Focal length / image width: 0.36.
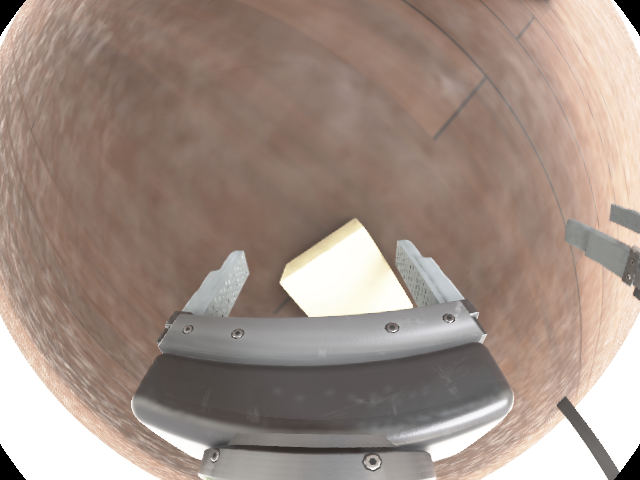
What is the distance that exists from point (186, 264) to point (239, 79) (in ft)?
0.65

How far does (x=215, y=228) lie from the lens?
0.21 meters

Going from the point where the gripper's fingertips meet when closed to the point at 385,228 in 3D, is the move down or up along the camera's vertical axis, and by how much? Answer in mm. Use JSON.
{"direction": "up", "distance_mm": 24}

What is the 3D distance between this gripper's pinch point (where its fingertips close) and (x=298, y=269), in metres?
0.02

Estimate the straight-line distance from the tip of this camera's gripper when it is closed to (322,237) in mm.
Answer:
49

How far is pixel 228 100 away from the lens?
174 millimetres

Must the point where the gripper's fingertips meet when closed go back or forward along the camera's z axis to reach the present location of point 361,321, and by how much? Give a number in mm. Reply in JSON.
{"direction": "back", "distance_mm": 92}

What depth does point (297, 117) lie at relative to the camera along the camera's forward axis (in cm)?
18.0

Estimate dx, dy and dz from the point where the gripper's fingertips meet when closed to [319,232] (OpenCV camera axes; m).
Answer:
(-0.001, -0.020, 0.046)

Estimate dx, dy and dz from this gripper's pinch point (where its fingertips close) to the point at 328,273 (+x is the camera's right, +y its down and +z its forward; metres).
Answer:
(0.006, 0.013, 0.013)

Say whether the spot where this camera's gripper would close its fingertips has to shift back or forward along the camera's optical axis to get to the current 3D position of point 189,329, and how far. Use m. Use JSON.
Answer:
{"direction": "back", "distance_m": 0.094}

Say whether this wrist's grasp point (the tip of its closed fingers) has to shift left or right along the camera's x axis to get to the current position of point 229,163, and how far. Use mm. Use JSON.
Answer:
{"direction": "left", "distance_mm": 83}

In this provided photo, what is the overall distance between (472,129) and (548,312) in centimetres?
35.8

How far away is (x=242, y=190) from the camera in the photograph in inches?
7.80

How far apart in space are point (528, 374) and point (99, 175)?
2.811 ft

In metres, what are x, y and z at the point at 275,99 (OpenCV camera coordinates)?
(-0.040, -0.125, 0.175)

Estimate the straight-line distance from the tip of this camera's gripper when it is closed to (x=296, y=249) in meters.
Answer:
0.06

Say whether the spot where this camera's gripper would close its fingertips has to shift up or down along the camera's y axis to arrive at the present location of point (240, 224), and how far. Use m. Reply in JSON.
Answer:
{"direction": "up", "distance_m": 0.028}

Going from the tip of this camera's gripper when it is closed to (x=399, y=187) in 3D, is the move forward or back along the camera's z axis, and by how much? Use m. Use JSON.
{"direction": "forward", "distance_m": 0.034}

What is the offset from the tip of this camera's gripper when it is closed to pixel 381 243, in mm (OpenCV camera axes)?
(58, -10, 49)
